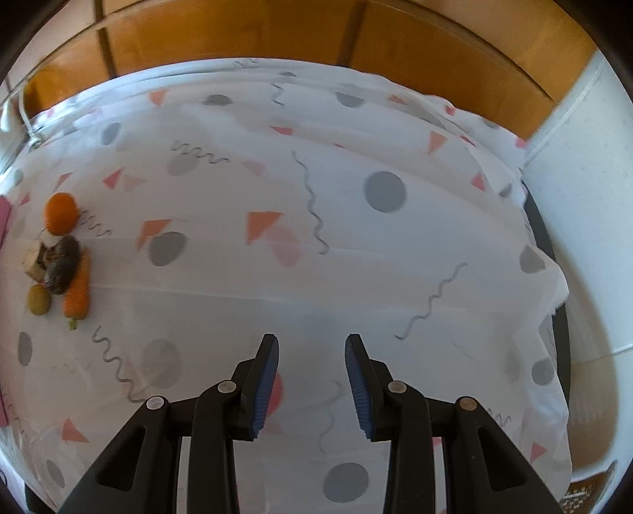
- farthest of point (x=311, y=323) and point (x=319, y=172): point (x=319, y=172)
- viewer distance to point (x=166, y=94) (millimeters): 166
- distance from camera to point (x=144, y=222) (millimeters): 151
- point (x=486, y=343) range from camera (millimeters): 158
